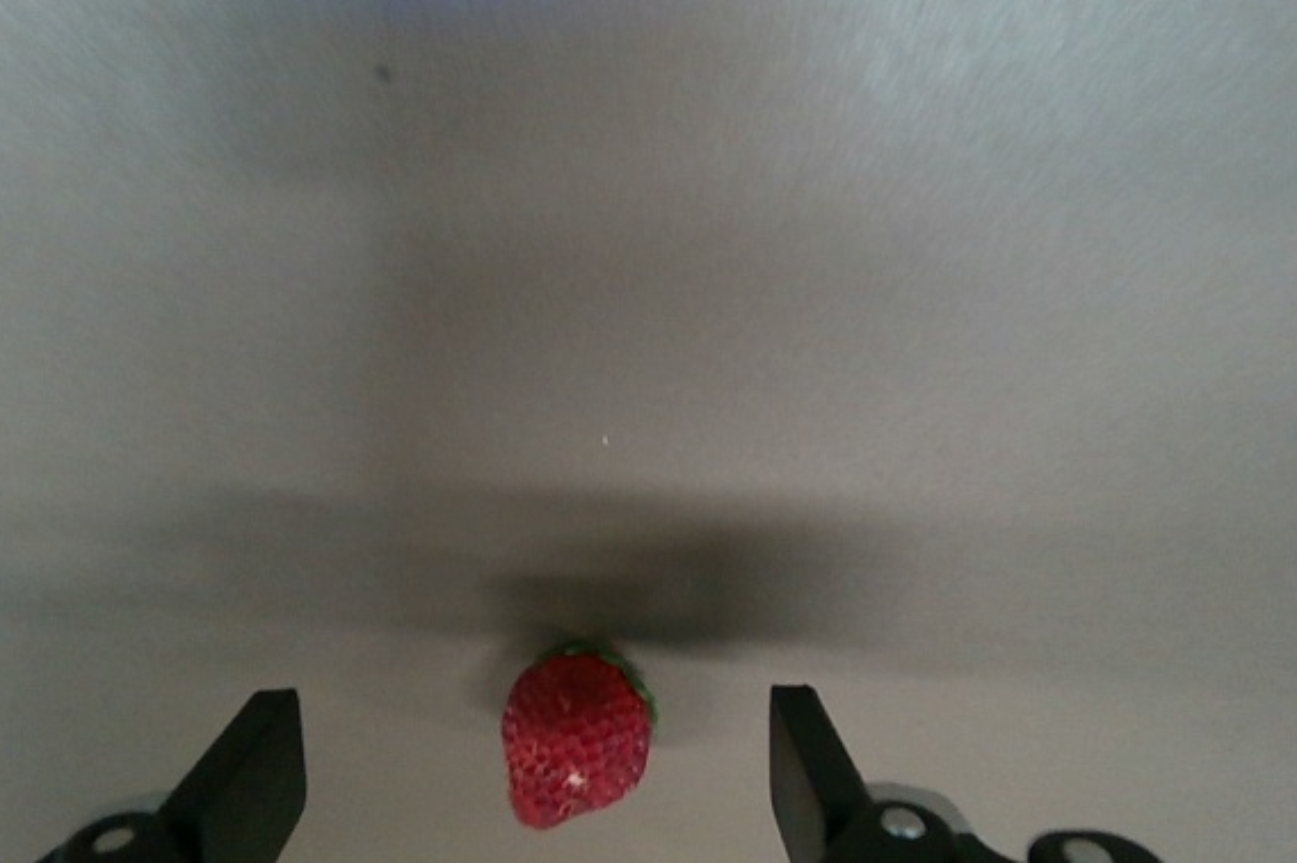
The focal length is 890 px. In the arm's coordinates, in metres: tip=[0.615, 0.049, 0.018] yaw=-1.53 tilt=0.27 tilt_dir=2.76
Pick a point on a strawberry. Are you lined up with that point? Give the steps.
Strawberry: pixel (581, 706)
Spot straight below the gripper: (558, 618)
Gap right in the image ≈ 0.007 m
Gap up in the image ≈ -0.010 m
Image right, in the arm's axes = (cos(yaw), sin(yaw)) = (cos(-1.53), sin(-1.53)) = (0.041, -0.999)
Image up, in the arm's axes = (-sin(yaw), cos(yaw)) = (0.999, 0.041)
Move = gap right × image right + gap up × image up = 0.007 × (0.041, -0.999) + (-0.010) × (0.999, 0.041) = (-0.010, -0.007) m
New position = tip + move = (0.615, 0.049) + (-0.010, -0.007) = (0.605, 0.042) m
Length of the move = √((-0.010)² + (-0.007)²) = 0.012 m
Lined up (within 0.02 m)? 0.012 < 0.02, so yes
